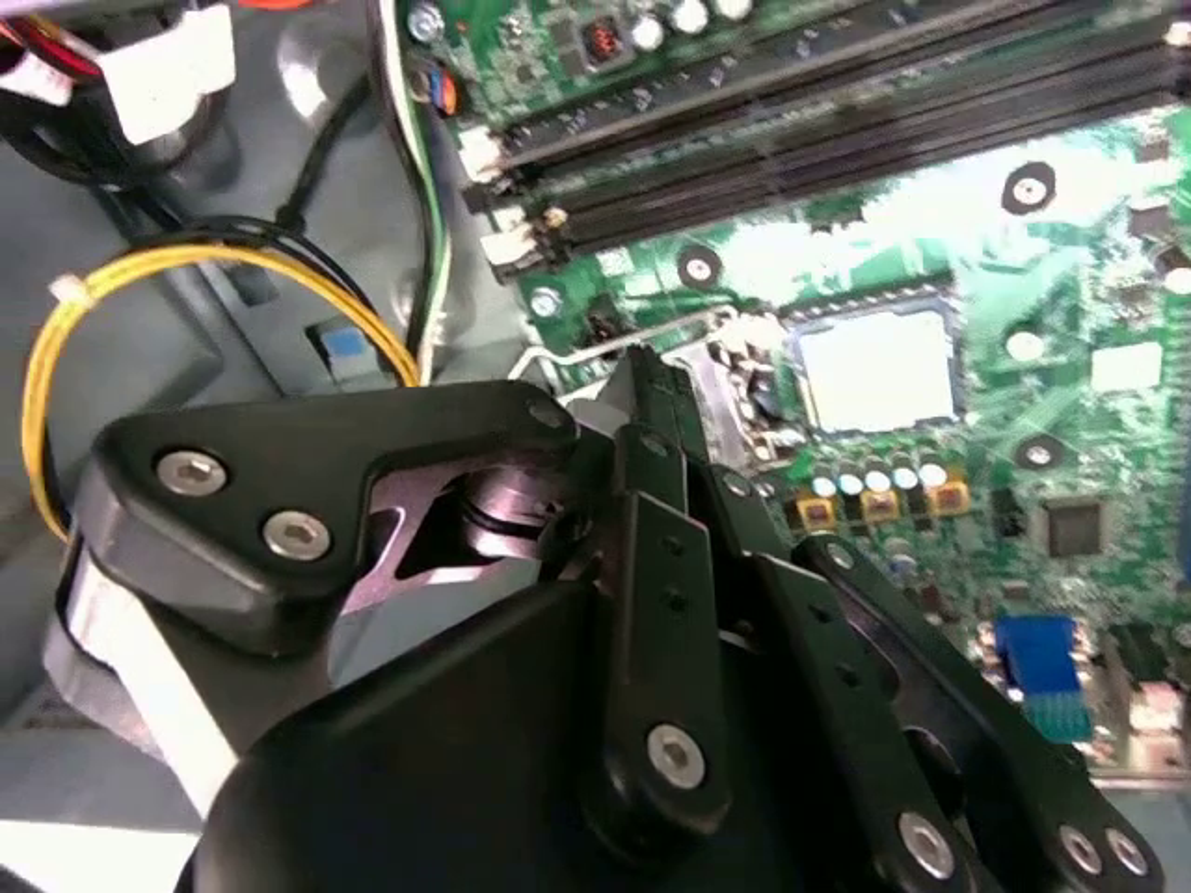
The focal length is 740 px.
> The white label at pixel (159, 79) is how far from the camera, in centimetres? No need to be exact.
Maybe 11 centimetres.
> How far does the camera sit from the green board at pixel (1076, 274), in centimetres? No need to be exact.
I'd say 17 centimetres.
